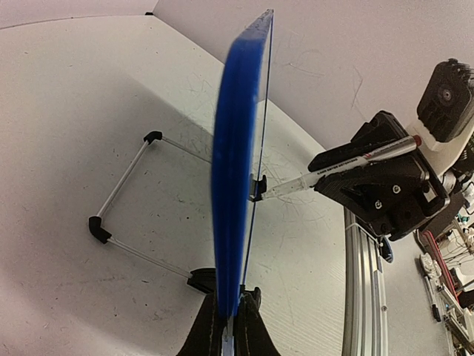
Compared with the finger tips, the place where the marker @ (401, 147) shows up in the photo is higher.
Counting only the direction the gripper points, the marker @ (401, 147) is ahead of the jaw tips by 82 millimetres.
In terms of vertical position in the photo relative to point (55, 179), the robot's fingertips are further down.
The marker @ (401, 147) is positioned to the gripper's right.
